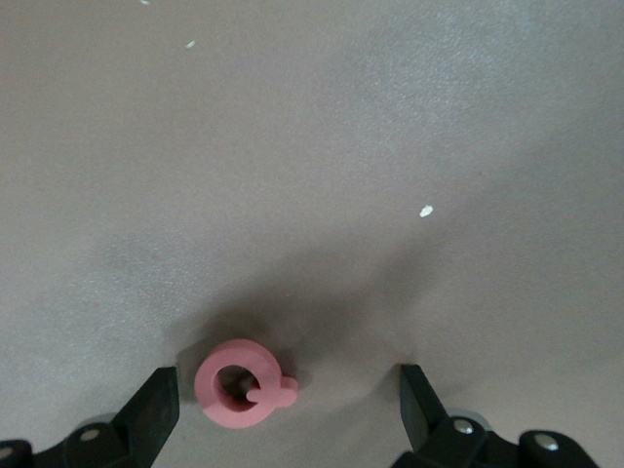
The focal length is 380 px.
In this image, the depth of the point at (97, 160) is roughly 143 mm.
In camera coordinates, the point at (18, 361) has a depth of 155 mm.
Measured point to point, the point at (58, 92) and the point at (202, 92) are 55 mm apart.
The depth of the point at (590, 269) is 140 mm.
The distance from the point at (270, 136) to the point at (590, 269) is 129 mm.
